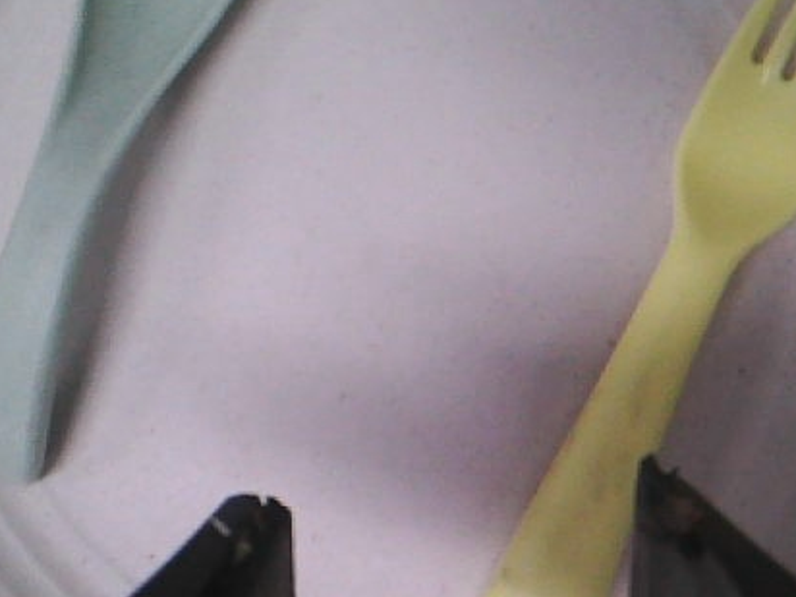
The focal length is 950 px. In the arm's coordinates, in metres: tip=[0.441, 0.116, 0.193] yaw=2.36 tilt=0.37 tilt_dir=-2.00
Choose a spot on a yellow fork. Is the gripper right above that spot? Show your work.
Yellow fork: pixel (767, 118)
Spot straight below the gripper: (504, 457)
Offset right in the image ≈ 0.048 m
Offset up in the image ≈ 0.062 m
Image right, in the arm's axes = (cos(yaw), sin(yaw)) = (cos(2.36), sin(2.36)) = (-0.710, 0.704)
Image up, in the arm's axes = (-sin(yaw), cos(yaw)) = (-0.704, -0.710)
Move = offset right × image right + offset up × image up = 0.048 × (-0.710, 0.704) + 0.062 × (-0.704, -0.710) = (-0.078, -0.010) m
New position = tip + move = (0.441, 0.116) + (-0.078, -0.010) = (0.363, 0.106) m
Distance to move = √((-0.078)² + (-0.010)²) = 0.079 m
Lined up (within 0.02 m)? 0.079 ≥ 0.02, so no
